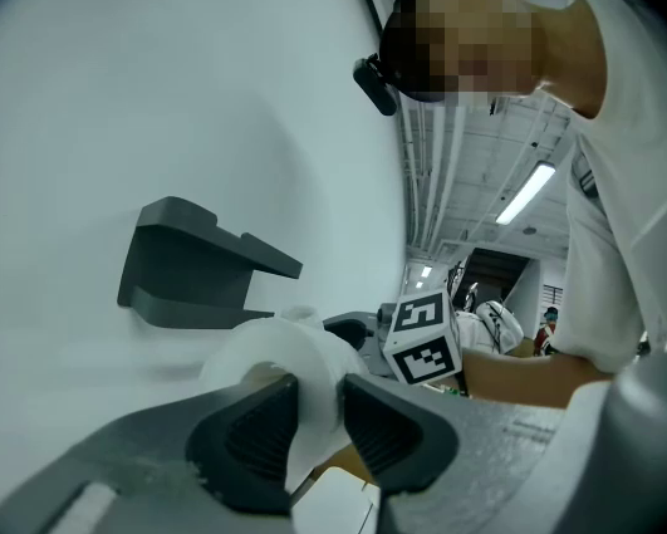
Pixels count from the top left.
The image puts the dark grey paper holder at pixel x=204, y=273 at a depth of 0.20 m.
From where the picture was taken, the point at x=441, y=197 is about 2.05 m away.
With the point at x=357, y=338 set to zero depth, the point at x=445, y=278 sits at 4.17 m.
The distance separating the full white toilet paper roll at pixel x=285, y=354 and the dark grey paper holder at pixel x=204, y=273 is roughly 0.17 m.
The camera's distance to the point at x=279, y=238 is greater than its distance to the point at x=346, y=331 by 0.04 m.
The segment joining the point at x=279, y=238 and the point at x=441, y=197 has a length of 2.33 m.
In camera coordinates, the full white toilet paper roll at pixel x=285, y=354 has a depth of 0.10 m.
